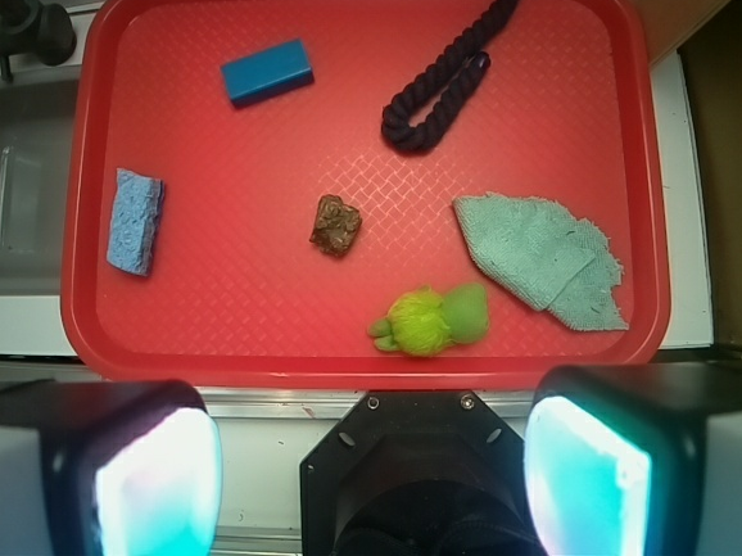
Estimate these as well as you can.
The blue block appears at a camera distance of 12 inches.
